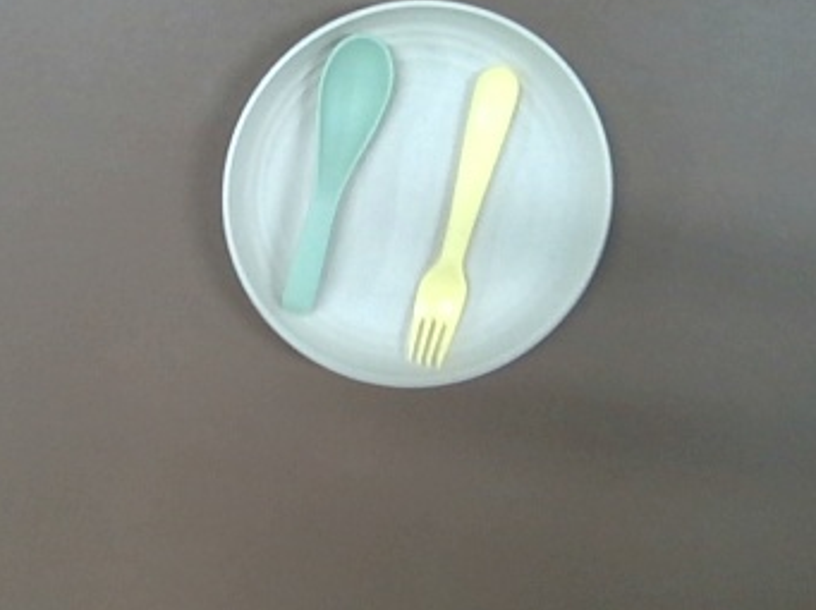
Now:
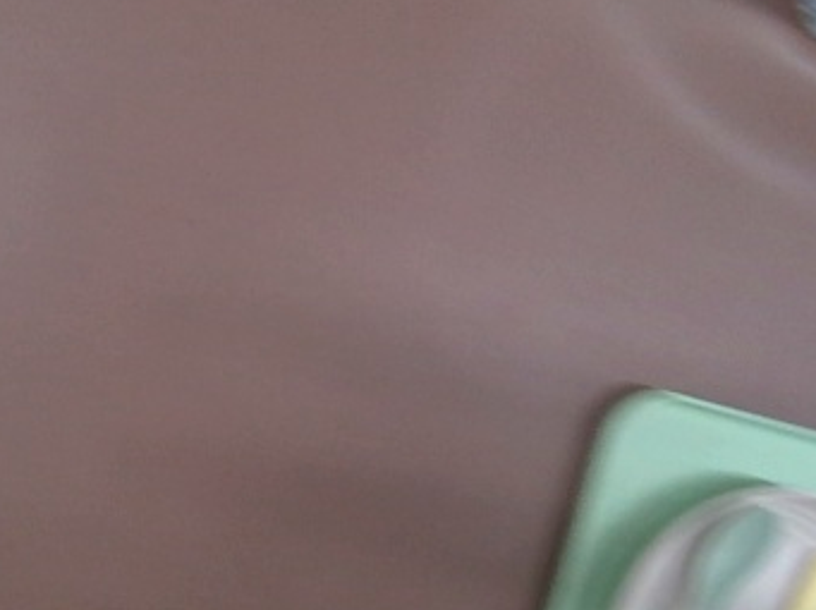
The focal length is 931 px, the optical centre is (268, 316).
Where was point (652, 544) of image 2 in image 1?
out of view
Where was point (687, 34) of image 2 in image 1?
out of view
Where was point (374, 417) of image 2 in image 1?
out of view
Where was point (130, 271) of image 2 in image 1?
out of view
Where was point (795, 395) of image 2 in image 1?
out of view
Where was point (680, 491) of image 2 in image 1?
out of view
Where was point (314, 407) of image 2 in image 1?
out of view
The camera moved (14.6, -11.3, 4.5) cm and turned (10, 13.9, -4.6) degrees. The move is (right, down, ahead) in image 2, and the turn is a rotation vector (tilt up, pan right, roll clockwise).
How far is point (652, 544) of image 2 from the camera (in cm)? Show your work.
Match in image 1: out of view, so can't triangulate
Depth ≈ 53.1 cm
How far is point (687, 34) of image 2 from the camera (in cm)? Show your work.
Match in image 1: out of view, so can't triangulate
Depth ≈ 51.9 cm
